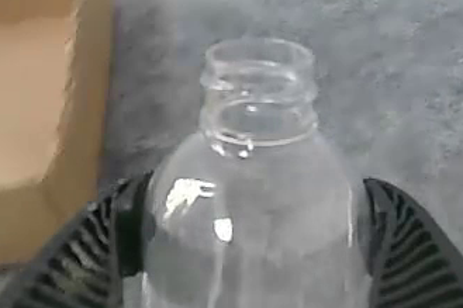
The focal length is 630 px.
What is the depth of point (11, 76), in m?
0.347
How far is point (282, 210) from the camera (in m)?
0.114
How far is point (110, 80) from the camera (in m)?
0.315
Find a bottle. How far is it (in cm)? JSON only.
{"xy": [256, 227], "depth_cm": 11.3}
